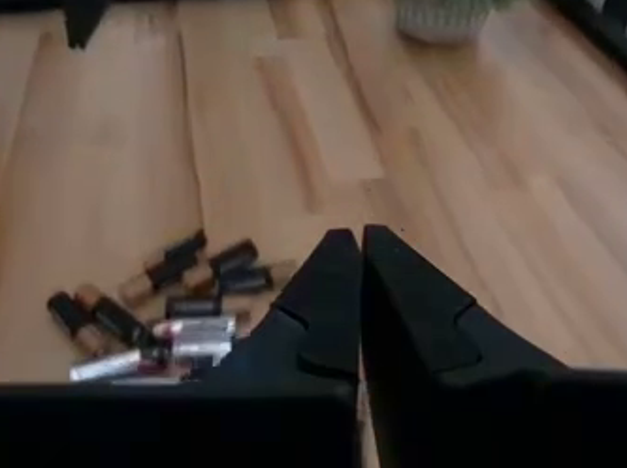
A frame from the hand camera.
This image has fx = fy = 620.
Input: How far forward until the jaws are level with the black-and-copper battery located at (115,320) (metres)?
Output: About 0.19 m
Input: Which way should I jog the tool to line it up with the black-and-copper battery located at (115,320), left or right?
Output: Left
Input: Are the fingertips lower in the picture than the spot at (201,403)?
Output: No
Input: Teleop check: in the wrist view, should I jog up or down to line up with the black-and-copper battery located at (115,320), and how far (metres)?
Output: Down 0.15 m
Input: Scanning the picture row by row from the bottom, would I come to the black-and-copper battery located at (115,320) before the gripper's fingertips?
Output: Yes
